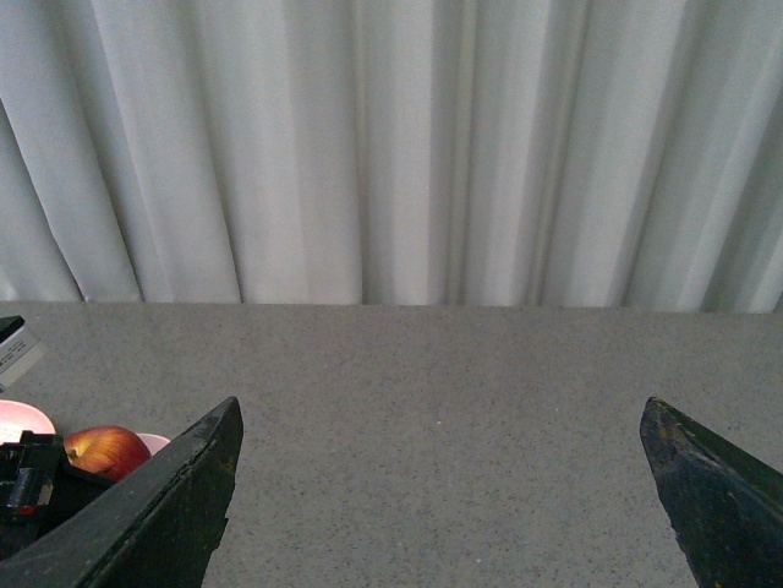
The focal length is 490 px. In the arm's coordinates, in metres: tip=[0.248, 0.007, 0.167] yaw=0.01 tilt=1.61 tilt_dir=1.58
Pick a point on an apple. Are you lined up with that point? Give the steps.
Apple: at (110, 452)
Spot straight below the gripper: below the image
Offset right in the image ≈ -0.215 m
Offset up in the image ≈ 0.175 m
Image right, in the arm's axes = (cos(yaw), sin(yaw)) = (cos(0.01), sin(0.01)) = (1.000, 0.010)
Image up, in the arm's axes = (-sin(yaw), cos(yaw)) = (-0.010, 1.000)
Move = offset right * image right + offset up * image up = -0.215 * (1.000, 0.010) + 0.175 * (-0.010, 1.000) = (-0.217, 0.173) m
Target = tip + move = (0.248, 0.007) + (-0.217, 0.173) = (0.031, 0.180) m
Length of the move = sqrt((-0.217)^2 + 0.173^2) = 0.278 m
Lined up (within 0.02 m)? 0.278 >= 0.02, so no
